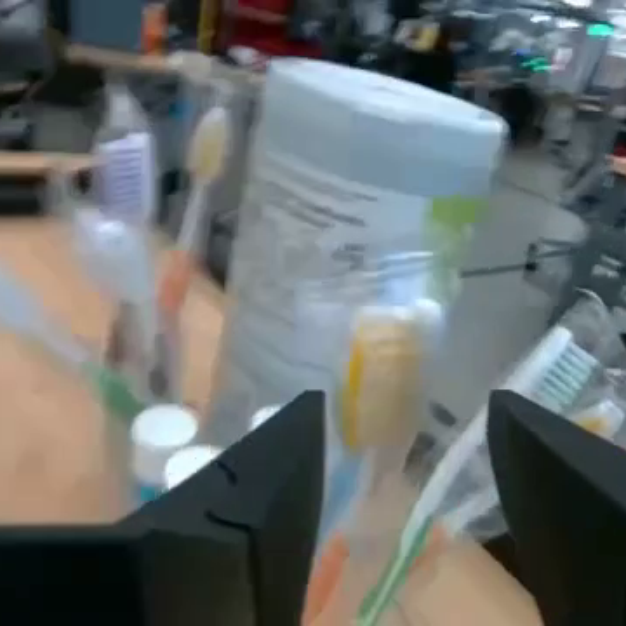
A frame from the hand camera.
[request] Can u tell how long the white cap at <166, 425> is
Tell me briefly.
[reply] The real-world length of the white cap at <166, 425> comes to approximately 0.027m.
